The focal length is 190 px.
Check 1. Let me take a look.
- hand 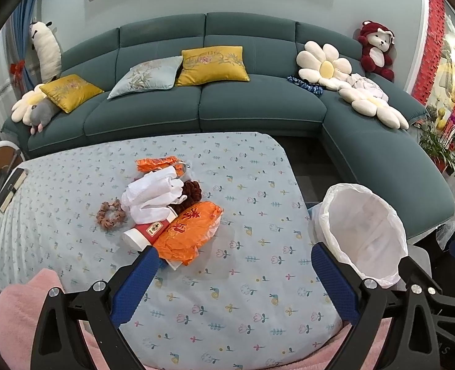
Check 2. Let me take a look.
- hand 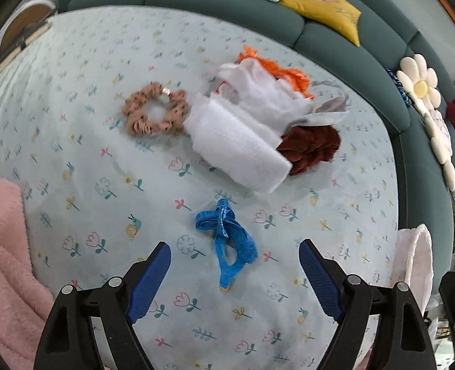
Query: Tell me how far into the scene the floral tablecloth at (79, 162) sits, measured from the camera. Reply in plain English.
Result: Looks like 0.152 m.
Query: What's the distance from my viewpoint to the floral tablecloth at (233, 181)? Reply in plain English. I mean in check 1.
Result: About 0.432 m.
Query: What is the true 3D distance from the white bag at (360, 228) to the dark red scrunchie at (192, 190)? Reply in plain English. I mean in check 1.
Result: Looks like 0.469 m.
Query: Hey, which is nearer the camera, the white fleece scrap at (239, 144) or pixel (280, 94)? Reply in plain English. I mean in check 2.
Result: The white fleece scrap at (239, 144) is nearer the lens.
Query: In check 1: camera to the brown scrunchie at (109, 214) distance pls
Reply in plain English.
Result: Maybe 0.364 m.
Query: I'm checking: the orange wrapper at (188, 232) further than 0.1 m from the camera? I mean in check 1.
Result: Yes
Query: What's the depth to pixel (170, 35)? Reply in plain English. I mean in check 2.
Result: It's roughly 0.242 m from the lens.
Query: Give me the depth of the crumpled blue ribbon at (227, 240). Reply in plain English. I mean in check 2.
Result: Roughly 0.167 m.
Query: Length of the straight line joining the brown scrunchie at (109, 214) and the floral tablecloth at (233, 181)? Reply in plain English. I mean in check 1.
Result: Just about 0.294 m.
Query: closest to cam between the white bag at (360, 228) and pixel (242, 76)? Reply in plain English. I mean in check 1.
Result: The white bag at (360, 228) is closest.
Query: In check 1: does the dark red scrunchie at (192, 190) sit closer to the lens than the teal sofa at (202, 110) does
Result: Yes
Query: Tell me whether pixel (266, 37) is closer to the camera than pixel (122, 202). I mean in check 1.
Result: No
